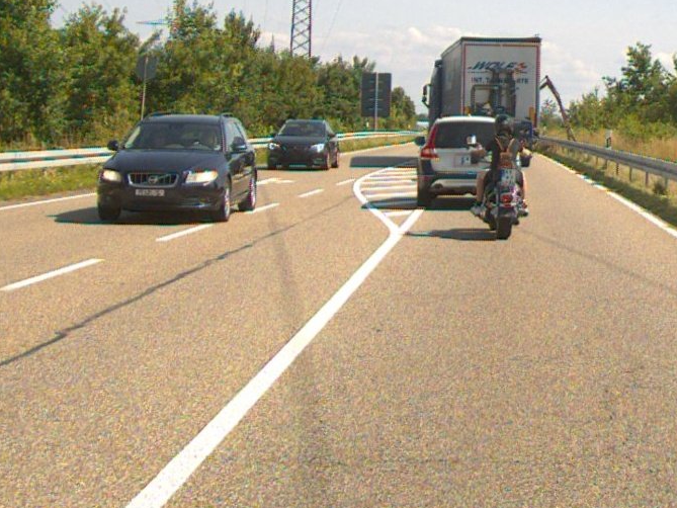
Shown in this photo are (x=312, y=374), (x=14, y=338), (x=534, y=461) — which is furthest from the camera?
(x=14, y=338)

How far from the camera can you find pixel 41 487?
22.6 feet

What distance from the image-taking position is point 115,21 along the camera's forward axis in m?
61.4

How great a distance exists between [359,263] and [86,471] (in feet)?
32.9

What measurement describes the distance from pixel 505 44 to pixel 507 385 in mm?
43411

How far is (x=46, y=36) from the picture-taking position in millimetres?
44407

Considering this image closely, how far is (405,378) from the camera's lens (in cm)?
967

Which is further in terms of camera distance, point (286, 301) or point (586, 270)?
point (586, 270)

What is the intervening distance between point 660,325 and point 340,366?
3039mm

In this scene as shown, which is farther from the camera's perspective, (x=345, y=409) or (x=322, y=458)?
(x=345, y=409)

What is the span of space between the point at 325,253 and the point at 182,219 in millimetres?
6591

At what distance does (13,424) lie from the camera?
8.32 m

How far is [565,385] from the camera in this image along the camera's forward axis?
9354 mm

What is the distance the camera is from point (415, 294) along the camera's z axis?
14.1m

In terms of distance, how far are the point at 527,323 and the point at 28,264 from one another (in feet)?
21.7

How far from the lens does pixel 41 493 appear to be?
6905mm

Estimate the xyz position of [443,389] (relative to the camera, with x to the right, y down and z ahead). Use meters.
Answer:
(0.59, 0.72, 9.27)

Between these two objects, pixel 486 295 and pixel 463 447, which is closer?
pixel 463 447

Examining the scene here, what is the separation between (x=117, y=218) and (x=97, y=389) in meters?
15.5

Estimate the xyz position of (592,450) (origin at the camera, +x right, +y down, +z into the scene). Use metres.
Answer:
(1.16, 0.86, 7.49)

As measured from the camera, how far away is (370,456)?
747cm

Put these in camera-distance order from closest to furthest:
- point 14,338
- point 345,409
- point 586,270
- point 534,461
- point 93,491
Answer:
1. point 93,491
2. point 534,461
3. point 345,409
4. point 14,338
5. point 586,270

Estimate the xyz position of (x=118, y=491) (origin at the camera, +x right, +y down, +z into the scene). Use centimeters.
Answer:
(-88, 91, 692)
